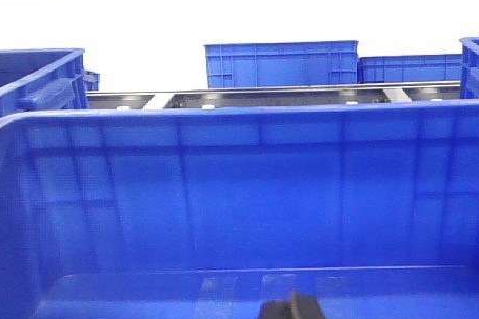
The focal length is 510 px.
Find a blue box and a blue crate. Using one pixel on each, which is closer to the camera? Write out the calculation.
Blue box: at (122, 241), depth ≈ 46.9 cm
Blue crate: at (284, 64), depth ≈ 130.5 cm
Comparison: 46.9 < 130.5
Answer: blue box
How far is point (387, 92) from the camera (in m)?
0.992
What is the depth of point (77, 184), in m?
0.446
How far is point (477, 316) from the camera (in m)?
0.416
